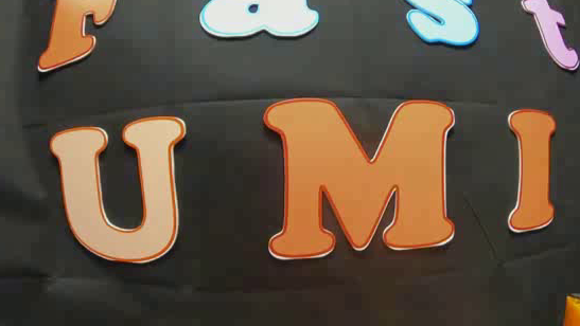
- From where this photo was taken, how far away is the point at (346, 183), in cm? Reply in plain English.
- The camera is separated from the point at (346, 183) by 60.1 centimeters.
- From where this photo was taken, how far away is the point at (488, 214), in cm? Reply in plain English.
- The camera is separated from the point at (488, 214) by 59.8 centimeters.
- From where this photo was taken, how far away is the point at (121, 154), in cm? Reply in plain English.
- The camera is separated from the point at (121, 154) by 59.2 centimeters.
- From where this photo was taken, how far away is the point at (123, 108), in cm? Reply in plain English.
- The camera is separated from the point at (123, 108) by 59.5 centimeters.
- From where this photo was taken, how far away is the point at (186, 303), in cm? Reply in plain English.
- The camera is separated from the point at (186, 303) by 59.4 centimeters.
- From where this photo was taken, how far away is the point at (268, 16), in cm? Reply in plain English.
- The camera is separated from the point at (268, 16) by 61.7 centimeters.
